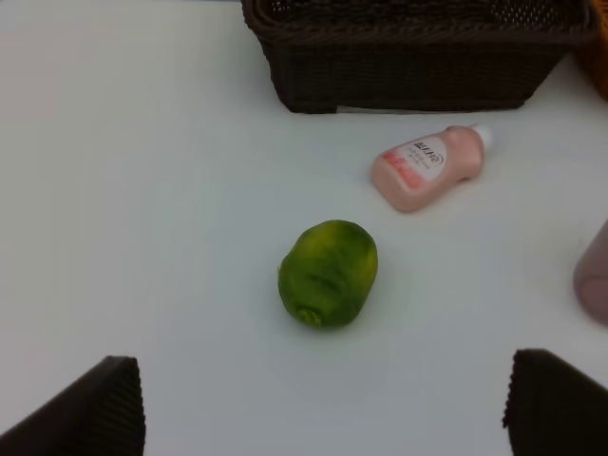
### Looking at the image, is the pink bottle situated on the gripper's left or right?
Hmm, right.

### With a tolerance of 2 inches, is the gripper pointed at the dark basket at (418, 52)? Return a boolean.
false

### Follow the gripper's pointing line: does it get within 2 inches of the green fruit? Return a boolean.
false

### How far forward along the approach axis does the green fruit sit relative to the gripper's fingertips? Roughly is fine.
Estimated 9 inches.

